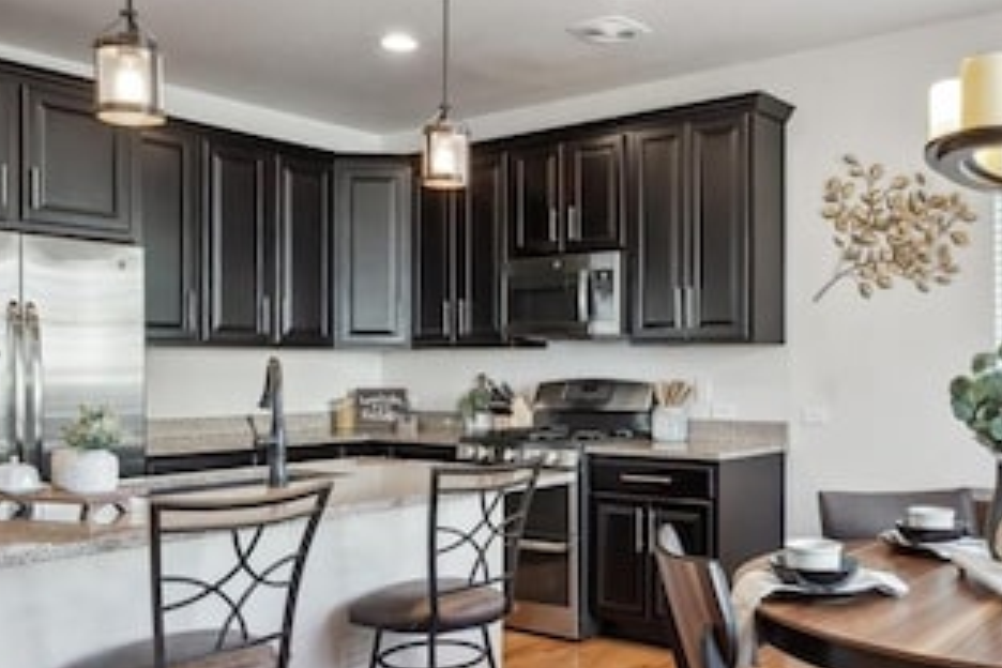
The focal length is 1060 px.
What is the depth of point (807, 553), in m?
2.316
